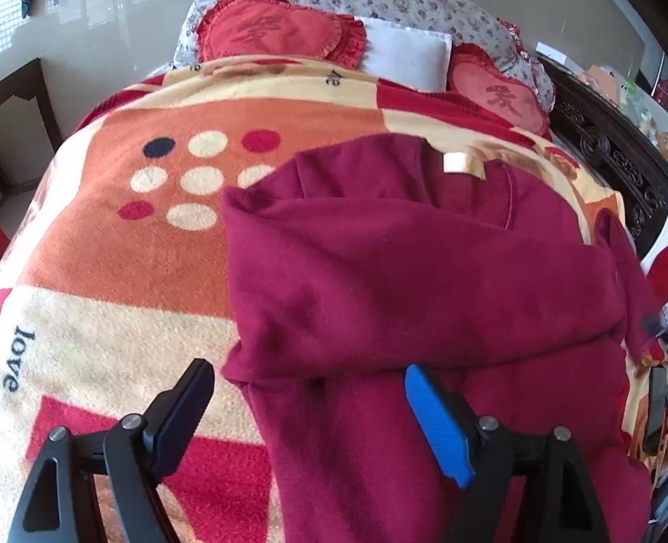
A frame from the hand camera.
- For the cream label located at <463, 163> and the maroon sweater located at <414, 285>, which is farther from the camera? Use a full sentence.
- Comparing how far the cream label located at <463, 163> and the maroon sweater located at <414, 285> are from the camera, the farther is the cream label.
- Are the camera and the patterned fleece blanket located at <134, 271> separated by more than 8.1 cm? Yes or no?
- yes
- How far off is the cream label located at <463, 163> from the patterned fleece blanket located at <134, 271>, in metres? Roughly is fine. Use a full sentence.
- Taking depth into account, the patterned fleece blanket located at <134, 271> and the cream label located at <463, 163> are 0.29 m apart.
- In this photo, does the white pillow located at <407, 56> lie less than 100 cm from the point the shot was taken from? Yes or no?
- yes
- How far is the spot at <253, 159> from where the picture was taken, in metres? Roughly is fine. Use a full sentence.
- The spot at <253, 159> appears at a camera distance of 0.23 m.
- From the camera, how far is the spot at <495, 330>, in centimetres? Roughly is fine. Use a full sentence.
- The spot at <495, 330> appears at a camera distance of 18 cm.
